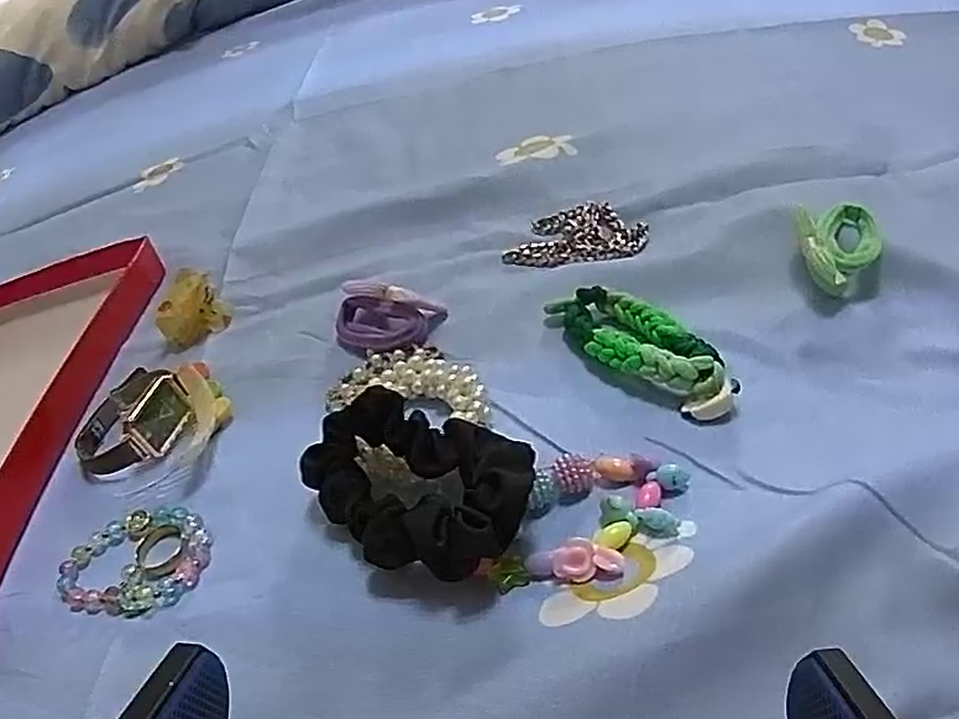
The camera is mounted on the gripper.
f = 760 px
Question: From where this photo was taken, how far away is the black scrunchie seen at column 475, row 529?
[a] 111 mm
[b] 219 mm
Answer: [b]

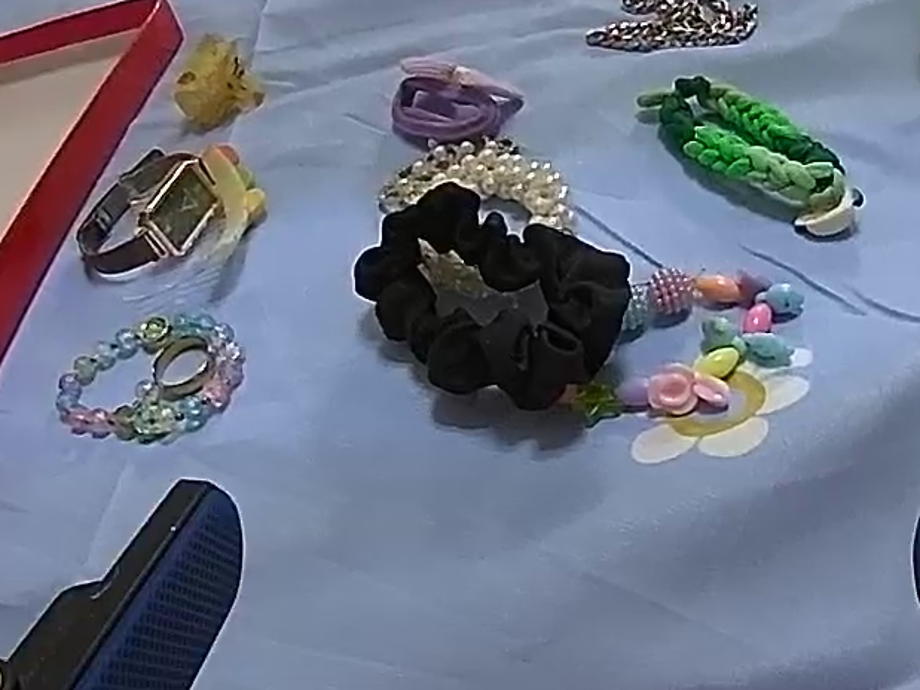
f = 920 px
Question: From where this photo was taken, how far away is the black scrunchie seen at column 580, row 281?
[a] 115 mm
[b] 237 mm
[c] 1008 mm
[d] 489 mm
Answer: [b]

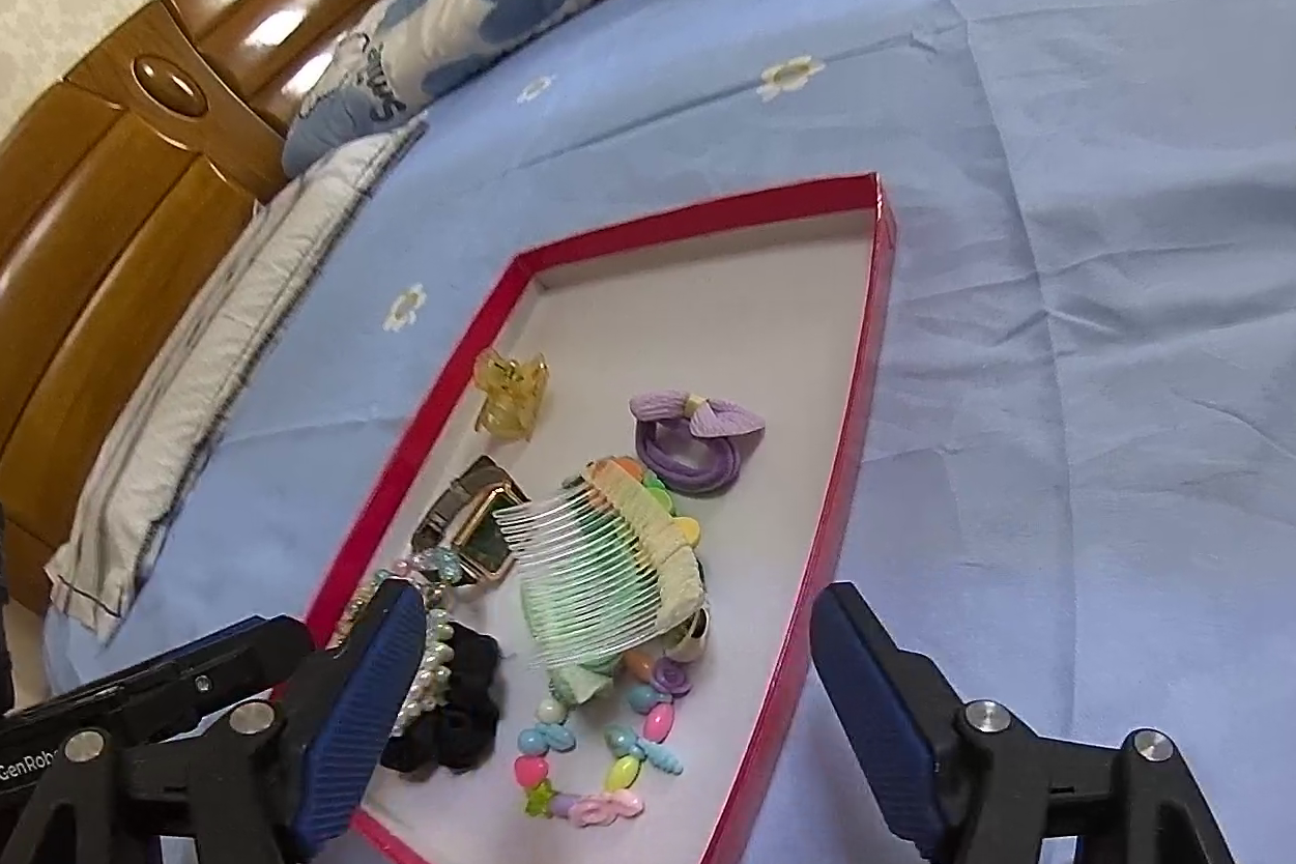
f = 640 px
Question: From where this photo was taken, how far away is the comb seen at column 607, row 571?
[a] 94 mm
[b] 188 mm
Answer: [b]

